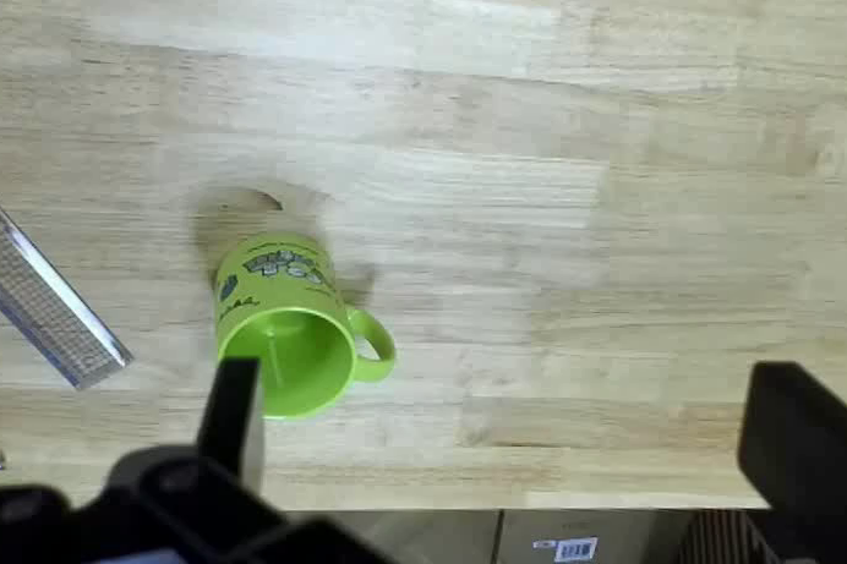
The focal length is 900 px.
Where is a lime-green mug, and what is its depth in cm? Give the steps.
Location: (316, 349)
Edge pixels: (230, 252), (341, 393)
Span in the image = √((341 - 230)² + (393 - 252)²) = 179 px
Real span ≈ 11.7 cm
Depth = focal length × real span / span in the image = 900 × 11.7 / 179 = 58.8 cm
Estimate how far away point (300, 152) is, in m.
0.573
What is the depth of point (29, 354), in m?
0.623
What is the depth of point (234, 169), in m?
0.573
